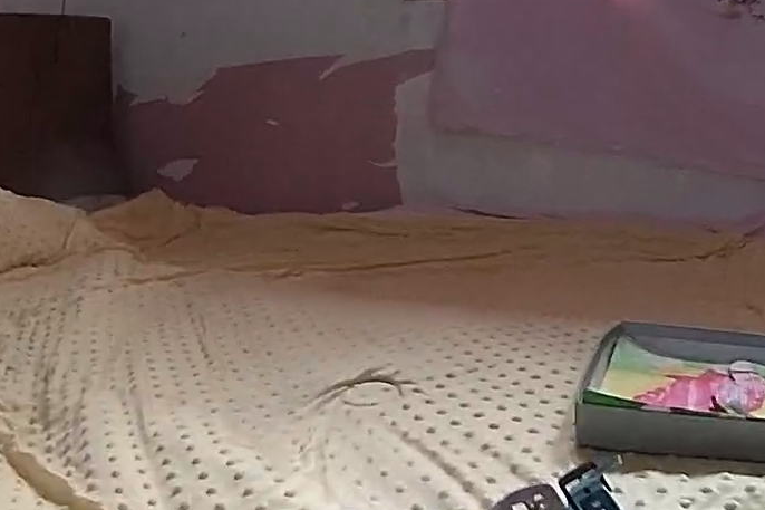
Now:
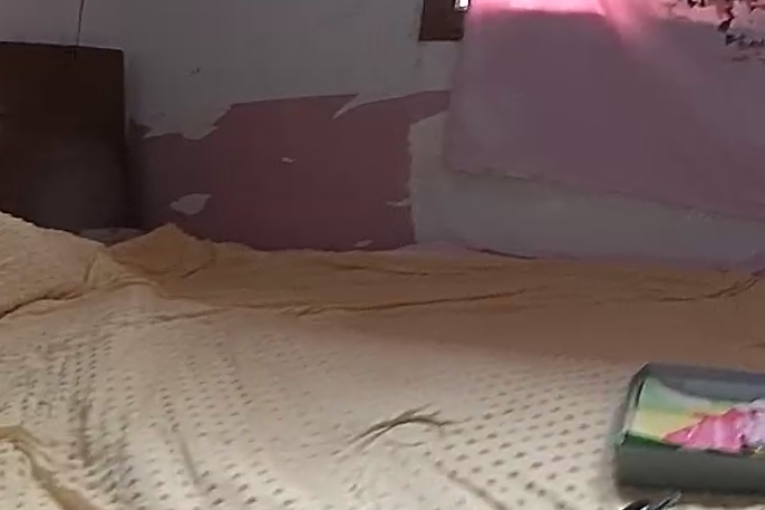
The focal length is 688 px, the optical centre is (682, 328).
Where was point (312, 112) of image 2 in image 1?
[298, 74]
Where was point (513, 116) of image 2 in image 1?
[500, 74]
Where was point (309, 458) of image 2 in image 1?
[263, 418]
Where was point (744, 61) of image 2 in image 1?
[736, 18]
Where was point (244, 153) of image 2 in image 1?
[230, 117]
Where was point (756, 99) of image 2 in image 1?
[749, 57]
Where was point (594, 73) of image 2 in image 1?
[583, 30]
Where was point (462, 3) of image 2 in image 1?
out of view
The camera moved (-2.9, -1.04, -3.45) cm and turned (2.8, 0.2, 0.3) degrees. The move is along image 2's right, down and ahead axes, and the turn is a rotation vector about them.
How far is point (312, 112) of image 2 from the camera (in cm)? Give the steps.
Same point in image 1: (298, 74)
Lens distortion: too large to triangulate
Estimated depth ≈ 137.8 cm
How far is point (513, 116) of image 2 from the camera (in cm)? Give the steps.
Same point in image 1: (500, 74)
Lens distortion: too large to triangulate
Estimated depth ≈ 139.8 cm
